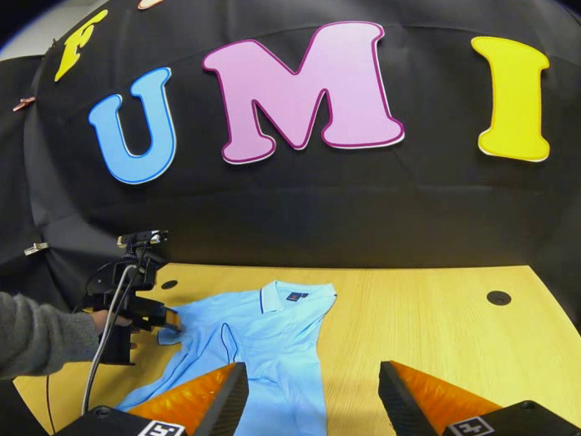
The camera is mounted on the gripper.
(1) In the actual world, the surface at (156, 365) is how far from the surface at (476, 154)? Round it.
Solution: Approximately 74 centimetres
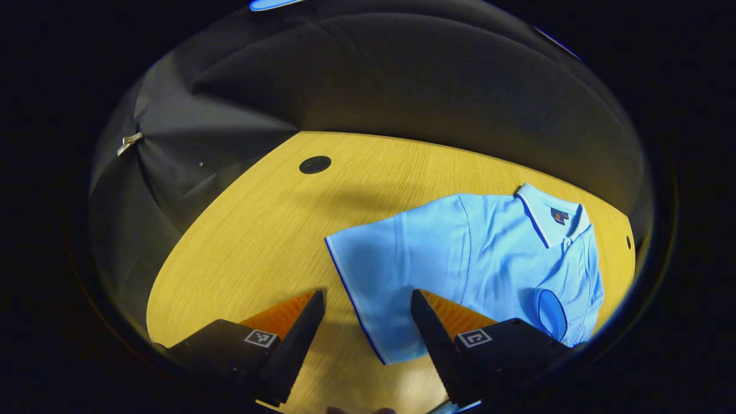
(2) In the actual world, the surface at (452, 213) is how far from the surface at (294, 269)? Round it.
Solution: Approximately 19 centimetres
